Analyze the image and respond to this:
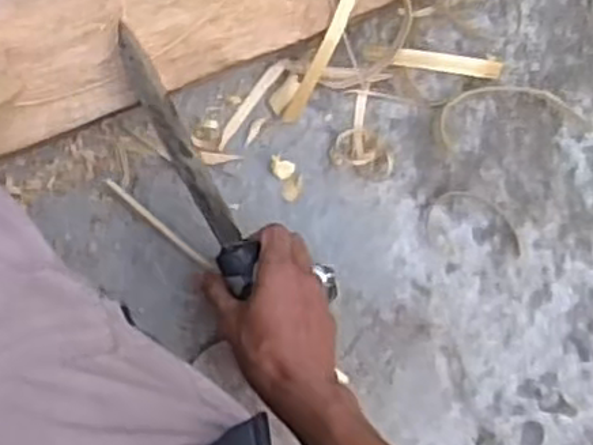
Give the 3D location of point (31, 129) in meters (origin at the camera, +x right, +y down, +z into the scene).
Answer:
(-0.205, -0.070, 0.637)

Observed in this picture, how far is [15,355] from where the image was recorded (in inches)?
17.44

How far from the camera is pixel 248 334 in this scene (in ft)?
1.995

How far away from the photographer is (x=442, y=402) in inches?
30.65

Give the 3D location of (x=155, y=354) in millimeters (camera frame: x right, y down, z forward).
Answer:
(-83, 75, 496)

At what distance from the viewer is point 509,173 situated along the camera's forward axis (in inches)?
31.12

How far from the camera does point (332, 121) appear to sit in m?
0.748

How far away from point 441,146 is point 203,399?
0.360 metres

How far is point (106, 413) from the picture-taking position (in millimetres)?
454

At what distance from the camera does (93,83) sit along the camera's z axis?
2.106ft

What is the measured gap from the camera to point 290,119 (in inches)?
28.77

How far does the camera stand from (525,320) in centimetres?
79.8

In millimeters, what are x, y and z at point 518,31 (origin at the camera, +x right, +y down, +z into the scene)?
(181, -165, 788)

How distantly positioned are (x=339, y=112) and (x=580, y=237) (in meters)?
0.227
